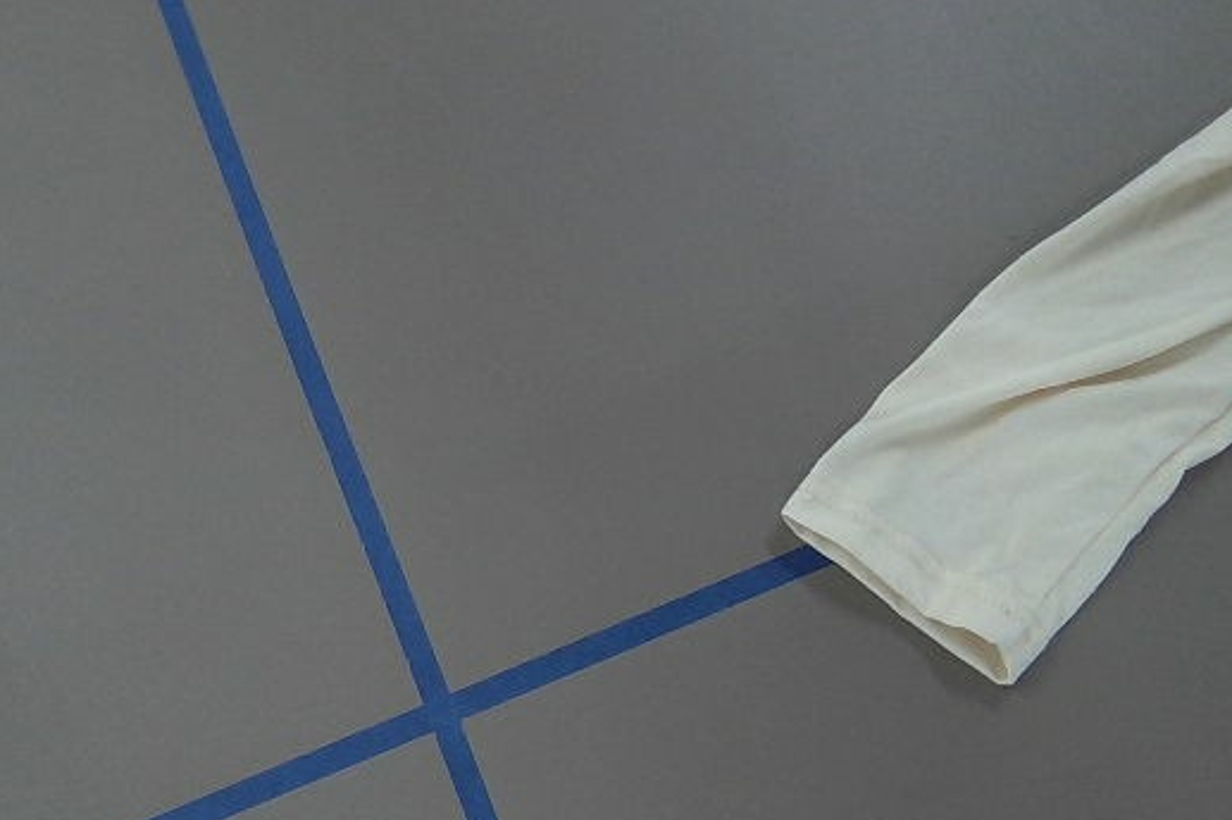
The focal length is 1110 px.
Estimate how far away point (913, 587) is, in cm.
37.8
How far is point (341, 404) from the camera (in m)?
0.410
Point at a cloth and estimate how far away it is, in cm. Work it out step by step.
Pixel: (1002, 473)
Edges: (1025, 256), (1223, 445)
Span in the image = √((1223 - 1025)² + (445 - 256)²) = 274 px
Real span ≈ 9.5 cm
Depth = focal length · real span / span in the image = 1110 · 9.5 / 274 = 38.5 cm
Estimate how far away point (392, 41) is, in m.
0.437
